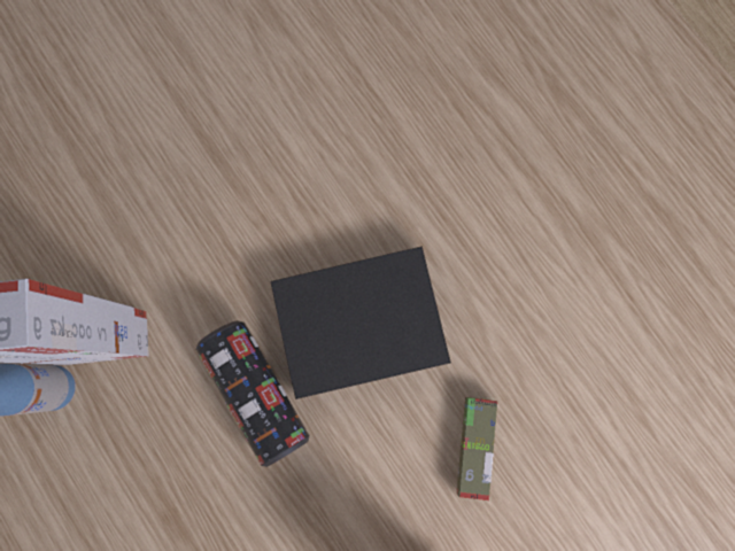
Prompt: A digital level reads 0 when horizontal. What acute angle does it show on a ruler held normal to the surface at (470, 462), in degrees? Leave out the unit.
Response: 90

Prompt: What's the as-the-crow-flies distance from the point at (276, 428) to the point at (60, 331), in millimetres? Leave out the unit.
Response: 212

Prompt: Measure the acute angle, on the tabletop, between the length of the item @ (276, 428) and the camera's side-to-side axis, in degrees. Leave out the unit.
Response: 59

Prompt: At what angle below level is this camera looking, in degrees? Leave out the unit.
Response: 82

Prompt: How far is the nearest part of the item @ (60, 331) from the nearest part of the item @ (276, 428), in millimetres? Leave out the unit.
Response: 56

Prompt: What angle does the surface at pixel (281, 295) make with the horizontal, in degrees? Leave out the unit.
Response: 0

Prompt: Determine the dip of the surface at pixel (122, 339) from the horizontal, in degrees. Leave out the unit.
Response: 90

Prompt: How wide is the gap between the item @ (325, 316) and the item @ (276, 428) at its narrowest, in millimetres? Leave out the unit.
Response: 5

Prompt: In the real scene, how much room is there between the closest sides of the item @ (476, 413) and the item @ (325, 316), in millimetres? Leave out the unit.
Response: 36

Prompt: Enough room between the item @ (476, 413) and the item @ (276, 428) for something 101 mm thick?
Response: Yes.

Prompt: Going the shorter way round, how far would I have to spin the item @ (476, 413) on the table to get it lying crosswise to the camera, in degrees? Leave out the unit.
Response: 83

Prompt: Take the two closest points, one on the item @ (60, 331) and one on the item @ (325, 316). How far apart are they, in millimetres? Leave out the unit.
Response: 133

